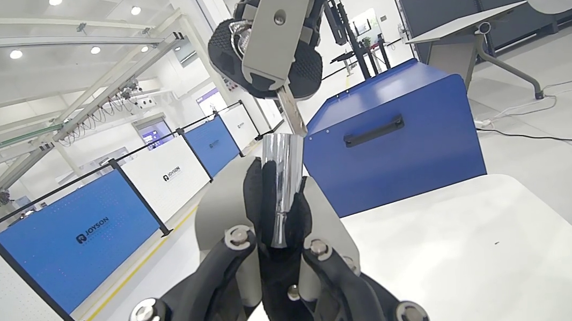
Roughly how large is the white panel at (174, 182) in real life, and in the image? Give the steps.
Physical span ≈ 94.0 cm
Edge pixels: (150, 150), (188, 201)
Apparent span = √((188 - 150)² + (201 - 150)²) = 64 px
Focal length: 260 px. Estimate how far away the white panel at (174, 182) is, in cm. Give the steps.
Depth = focal length × physical span / apparent span = 260 × 94.0 / 64 = 381.9 cm
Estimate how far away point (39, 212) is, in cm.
236.5
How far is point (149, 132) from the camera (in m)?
5.92
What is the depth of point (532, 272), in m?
0.32
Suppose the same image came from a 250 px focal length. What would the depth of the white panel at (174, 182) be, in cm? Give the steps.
Depth = focal length × physical span / apparent span = 250 × 94.0 / 64 = 367.2 cm
